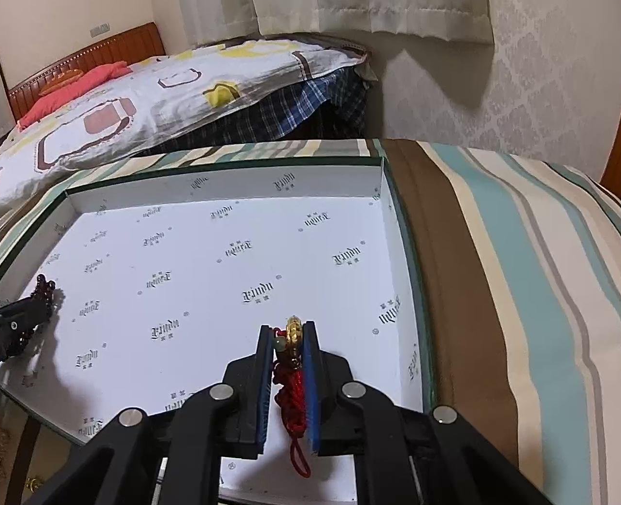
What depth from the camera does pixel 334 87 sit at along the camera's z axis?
69.1 cm

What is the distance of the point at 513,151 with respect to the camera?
22.91 inches

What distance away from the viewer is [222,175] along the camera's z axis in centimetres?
22.8

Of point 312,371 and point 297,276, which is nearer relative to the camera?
point 312,371

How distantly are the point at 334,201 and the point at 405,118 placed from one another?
28.66 inches

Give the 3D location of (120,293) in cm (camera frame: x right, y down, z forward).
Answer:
(-13.2, 2.8, 17.5)

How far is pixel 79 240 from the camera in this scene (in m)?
0.225

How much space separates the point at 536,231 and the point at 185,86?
0.739 metres

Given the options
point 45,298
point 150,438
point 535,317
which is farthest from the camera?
point 45,298

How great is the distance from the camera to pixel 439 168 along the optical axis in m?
0.263

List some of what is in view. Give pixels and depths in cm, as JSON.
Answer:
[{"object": "gold charm", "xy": [293, 334], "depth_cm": 11.5}]

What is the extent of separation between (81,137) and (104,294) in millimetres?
535

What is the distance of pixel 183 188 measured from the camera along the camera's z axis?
0.237 metres

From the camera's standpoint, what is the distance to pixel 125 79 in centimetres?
98.6

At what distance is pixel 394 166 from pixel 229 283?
0.188m

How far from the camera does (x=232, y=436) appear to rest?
0.060 metres

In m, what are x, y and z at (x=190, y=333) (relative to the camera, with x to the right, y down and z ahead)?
(-0.067, 0.045, 0.152)

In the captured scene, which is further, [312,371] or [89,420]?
[89,420]
